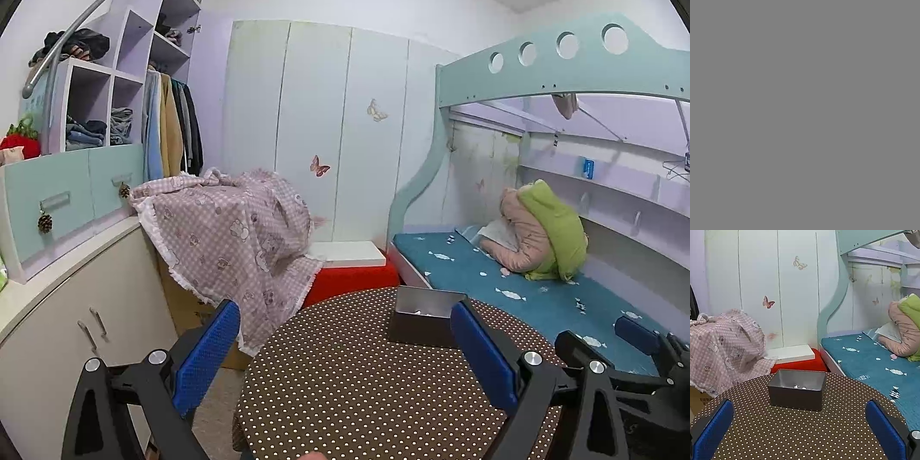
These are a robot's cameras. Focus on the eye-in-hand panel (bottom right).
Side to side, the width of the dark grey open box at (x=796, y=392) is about 14.0 cm.
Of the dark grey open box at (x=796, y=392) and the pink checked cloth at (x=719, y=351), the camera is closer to the dark grey open box.
